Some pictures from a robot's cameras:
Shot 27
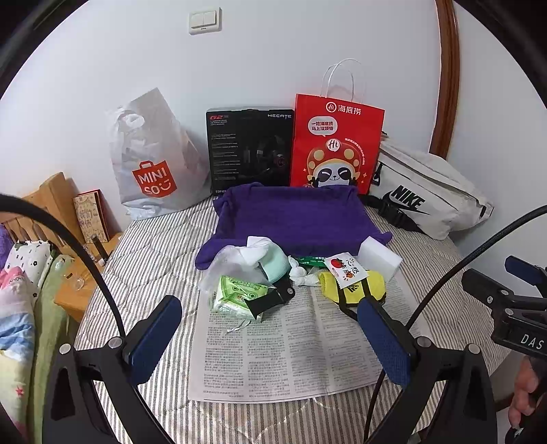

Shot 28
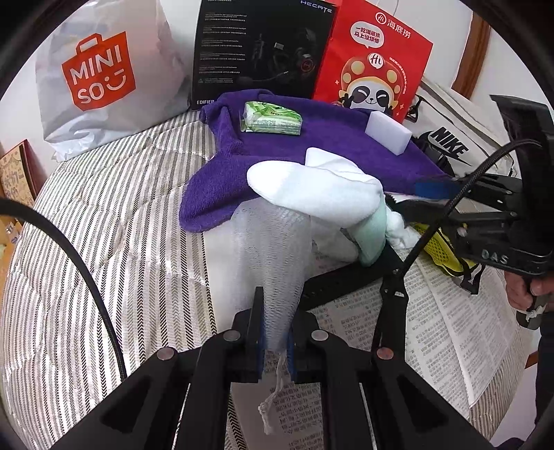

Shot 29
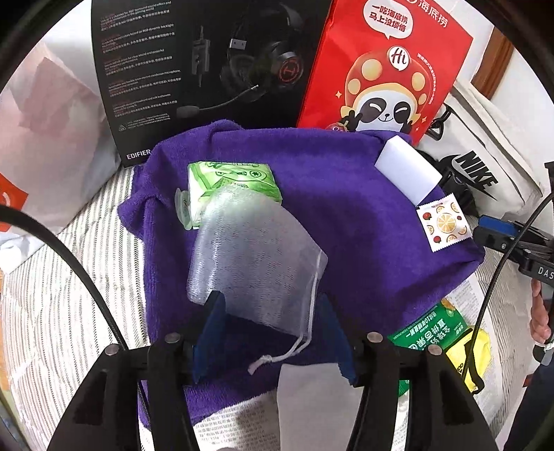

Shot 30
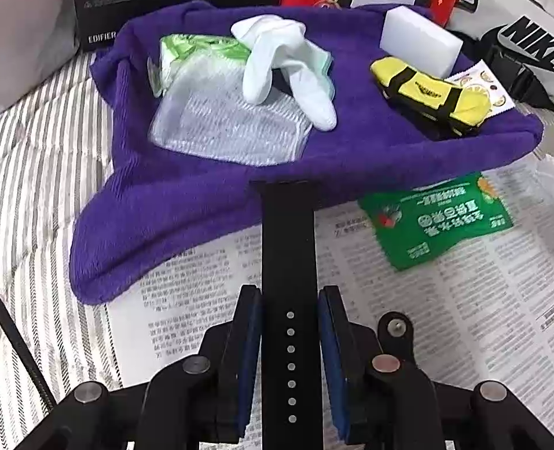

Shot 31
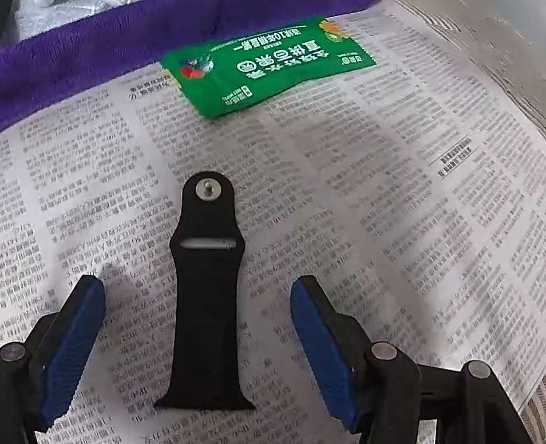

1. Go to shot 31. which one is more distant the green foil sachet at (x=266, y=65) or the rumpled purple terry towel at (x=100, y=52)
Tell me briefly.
The more distant is the green foil sachet.
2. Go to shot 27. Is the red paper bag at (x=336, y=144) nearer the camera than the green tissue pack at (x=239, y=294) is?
Nope.
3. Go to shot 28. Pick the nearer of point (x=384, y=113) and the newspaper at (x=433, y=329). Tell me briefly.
The newspaper at (x=433, y=329) is nearer the lens.
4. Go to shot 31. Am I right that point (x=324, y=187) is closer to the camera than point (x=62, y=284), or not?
Nope.
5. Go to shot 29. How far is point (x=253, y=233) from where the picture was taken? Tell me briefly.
Looks like 14 cm.
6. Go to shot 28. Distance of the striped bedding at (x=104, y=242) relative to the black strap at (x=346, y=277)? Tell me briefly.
Best guess: 19 cm.
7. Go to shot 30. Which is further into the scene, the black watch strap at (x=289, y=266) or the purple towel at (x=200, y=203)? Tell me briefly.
The purple towel, by depth.
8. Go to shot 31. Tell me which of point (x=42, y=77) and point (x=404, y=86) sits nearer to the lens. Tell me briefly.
Point (x=42, y=77), it seems.
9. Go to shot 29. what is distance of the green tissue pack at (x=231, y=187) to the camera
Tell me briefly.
About 16 cm from the camera.
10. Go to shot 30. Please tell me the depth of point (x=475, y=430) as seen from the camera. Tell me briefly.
6 cm, roughly.
